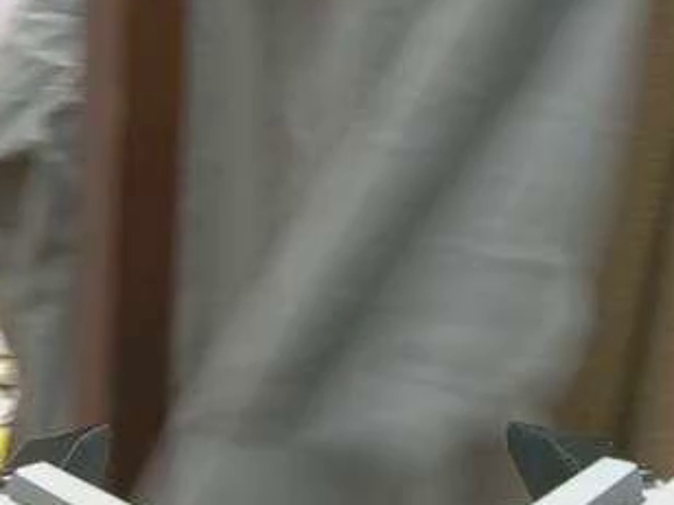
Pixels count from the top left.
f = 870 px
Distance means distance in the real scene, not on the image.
A straight line from the spot at (x=173, y=269) to the spot at (x=114, y=416) would be 2.4 inches long.
The vector from the spot at (x=160, y=289) to the spot at (x=112, y=167) has a length of 2.1 inches.
Comparing the spot at (x=27, y=289) and the spot at (x=160, y=289), the more distant object is the spot at (x=27, y=289).
The spot at (x=112, y=167) is at a depth of 12.6 inches.
The spot at (x=114, y=416) lies at roughly 13.0 inches from the camera.
Seen from the camera, the spot at (x=112, y=322) lies at a depth of 12.8 inches.
The actual distance between the spot at (x=27, y=289) and the spot at (x=112, y=322) is close to 6.3 inches.
